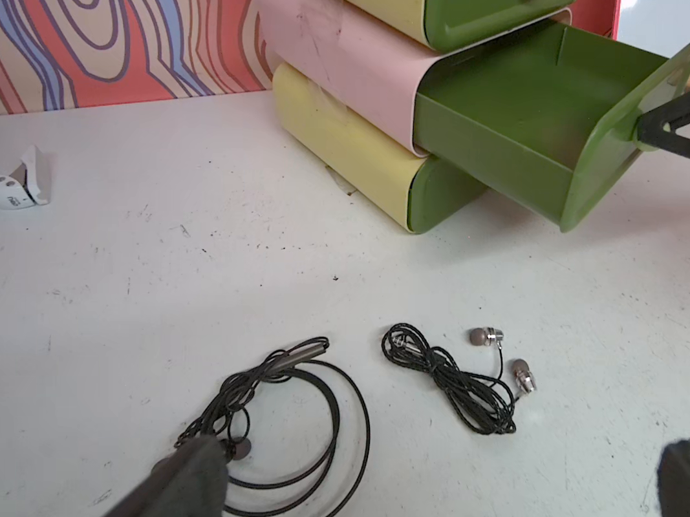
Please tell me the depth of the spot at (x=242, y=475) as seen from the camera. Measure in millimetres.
267 mm
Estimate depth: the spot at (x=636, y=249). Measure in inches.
13.3 in
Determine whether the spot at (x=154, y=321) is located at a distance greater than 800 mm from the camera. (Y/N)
N
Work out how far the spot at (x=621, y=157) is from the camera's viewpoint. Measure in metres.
0.242 m
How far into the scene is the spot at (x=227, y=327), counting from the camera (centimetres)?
32.9 cm
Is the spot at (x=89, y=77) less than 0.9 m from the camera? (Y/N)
Y
